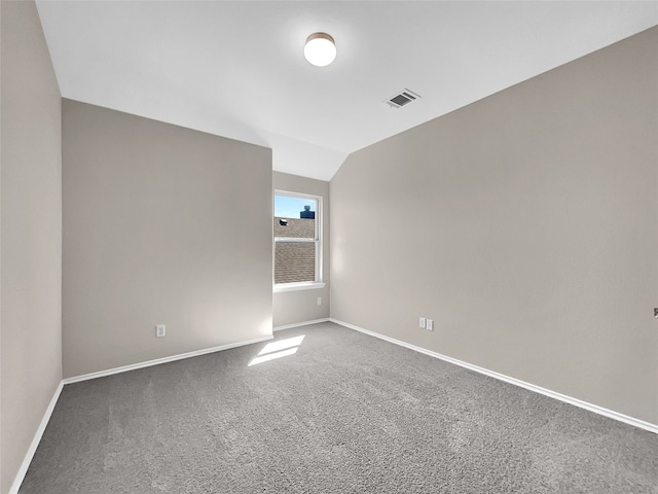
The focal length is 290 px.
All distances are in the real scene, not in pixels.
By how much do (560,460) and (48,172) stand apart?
12.5ft

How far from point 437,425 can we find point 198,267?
2.75m

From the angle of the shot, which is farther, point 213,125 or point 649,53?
point 213,125

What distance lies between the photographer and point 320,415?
2096mm

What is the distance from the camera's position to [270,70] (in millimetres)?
2400

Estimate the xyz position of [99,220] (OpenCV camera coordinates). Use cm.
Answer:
(-215, -25, 270)

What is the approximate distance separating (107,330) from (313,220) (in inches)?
118

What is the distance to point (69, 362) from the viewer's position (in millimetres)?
2562

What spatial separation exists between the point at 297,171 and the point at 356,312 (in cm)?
229

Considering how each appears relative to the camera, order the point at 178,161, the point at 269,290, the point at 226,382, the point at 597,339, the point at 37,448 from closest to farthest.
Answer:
the point at 37,448
the point at 597,339
the point at 226,382
the point at 178,161
the point at 269,290

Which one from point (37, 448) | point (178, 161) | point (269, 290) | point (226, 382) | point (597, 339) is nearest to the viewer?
point (37, 448)

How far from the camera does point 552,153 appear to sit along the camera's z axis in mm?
2369

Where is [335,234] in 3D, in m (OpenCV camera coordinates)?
(0.11, -0.21, 4.68)

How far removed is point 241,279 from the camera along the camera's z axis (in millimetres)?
3578

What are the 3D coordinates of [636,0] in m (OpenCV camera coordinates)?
(1.87, -1.50, 1.75)

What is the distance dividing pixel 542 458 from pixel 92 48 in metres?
4.05

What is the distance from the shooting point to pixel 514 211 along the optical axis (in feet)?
8.53

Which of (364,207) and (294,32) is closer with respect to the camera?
(294,32)

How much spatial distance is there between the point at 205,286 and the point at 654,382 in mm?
3858

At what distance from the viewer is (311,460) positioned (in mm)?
1641

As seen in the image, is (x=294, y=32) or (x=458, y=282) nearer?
(x=294, y=32)

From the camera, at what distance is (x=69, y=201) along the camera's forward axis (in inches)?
101

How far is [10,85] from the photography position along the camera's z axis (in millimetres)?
1417
